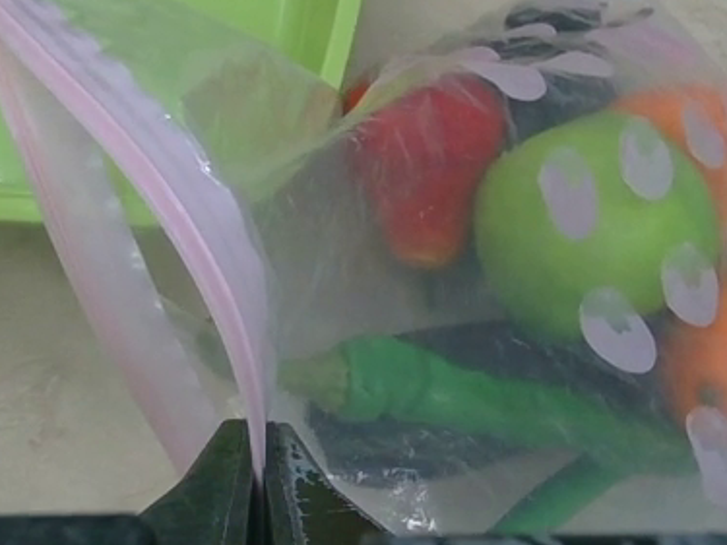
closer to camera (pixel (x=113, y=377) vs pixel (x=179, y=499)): Pixel (x=179, y=499)
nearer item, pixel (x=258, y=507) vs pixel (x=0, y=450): Pixel (x=258, y=507)
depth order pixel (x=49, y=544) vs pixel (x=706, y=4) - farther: Pixel (x=706, y=4)
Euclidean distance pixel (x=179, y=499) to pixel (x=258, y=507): 1.0 centimeters
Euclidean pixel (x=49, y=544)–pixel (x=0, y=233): 34.8 centimeters
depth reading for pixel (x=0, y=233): 35.0 centimeters
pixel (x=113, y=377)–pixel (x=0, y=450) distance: 5.4 centimeters
